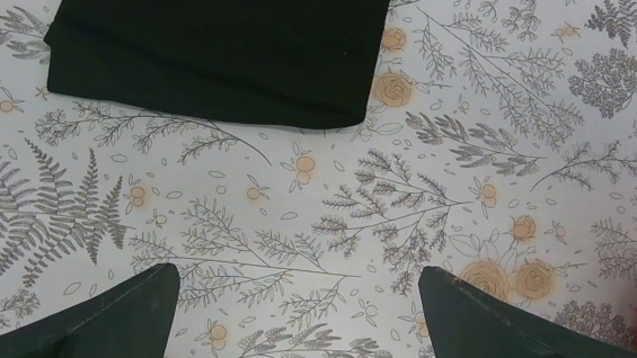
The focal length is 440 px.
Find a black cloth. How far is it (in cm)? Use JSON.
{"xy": [235, 35], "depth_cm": 30.1}
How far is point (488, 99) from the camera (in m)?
0.336
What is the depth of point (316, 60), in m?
0.304
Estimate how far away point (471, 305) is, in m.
0.107
